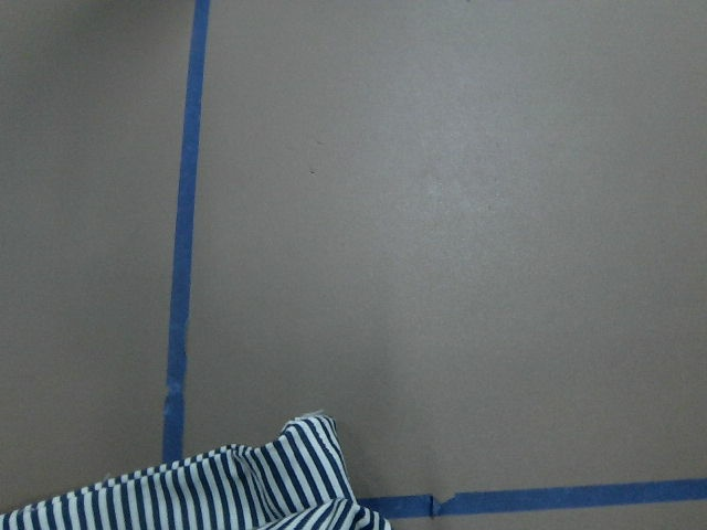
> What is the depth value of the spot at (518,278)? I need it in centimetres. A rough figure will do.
29 centimetres
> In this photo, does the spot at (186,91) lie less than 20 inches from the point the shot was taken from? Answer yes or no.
yes
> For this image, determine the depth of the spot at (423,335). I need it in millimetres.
278 millimetres
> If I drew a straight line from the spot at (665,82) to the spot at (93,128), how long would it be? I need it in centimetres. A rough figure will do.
38 centimetres
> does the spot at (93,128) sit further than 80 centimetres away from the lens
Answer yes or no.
no
